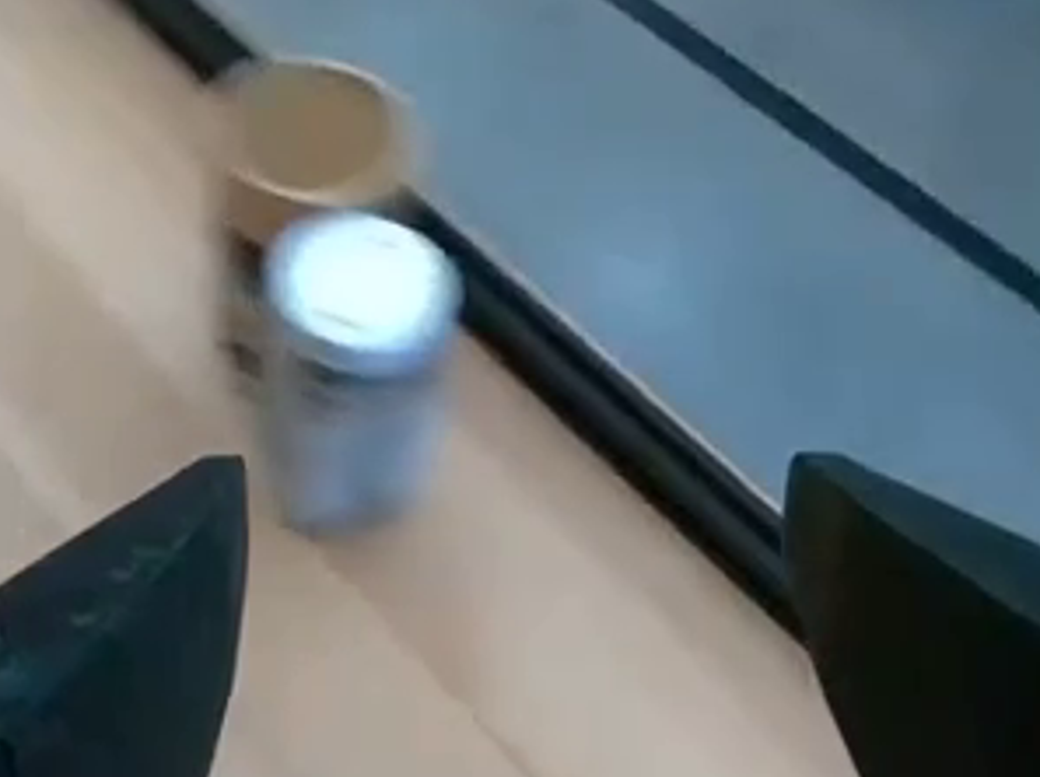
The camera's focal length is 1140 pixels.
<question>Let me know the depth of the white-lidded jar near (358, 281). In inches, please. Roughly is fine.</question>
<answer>12</answer>
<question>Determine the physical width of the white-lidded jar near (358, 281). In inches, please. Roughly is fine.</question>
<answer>2</answer>
